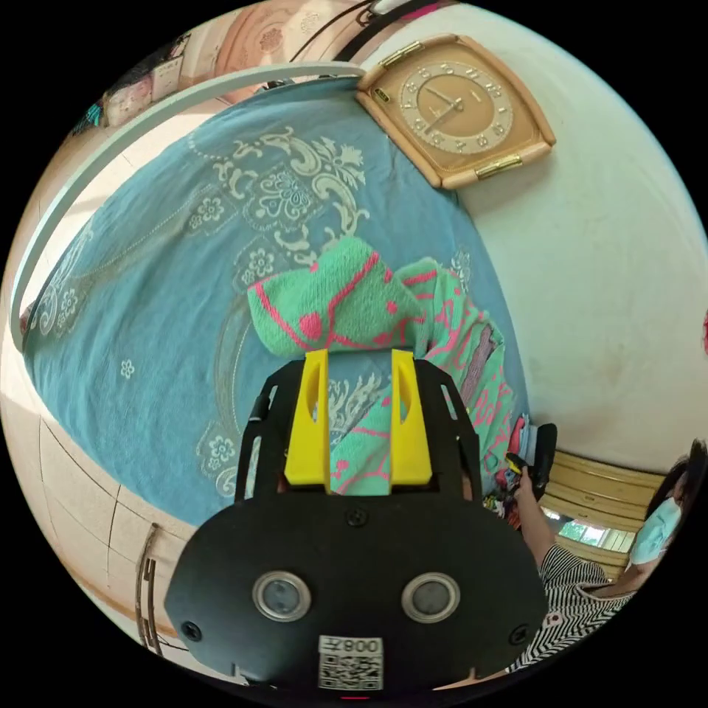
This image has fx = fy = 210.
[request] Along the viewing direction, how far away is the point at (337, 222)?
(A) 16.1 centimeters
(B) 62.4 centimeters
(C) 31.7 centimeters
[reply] C
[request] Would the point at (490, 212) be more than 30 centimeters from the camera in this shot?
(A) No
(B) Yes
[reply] B
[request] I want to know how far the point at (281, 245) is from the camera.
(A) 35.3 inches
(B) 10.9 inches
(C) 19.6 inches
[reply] B
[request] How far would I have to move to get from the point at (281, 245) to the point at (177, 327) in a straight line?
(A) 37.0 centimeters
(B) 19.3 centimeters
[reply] B
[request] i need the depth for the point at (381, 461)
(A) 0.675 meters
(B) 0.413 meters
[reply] B
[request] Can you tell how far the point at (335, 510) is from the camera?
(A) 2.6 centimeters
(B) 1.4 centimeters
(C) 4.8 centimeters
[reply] C
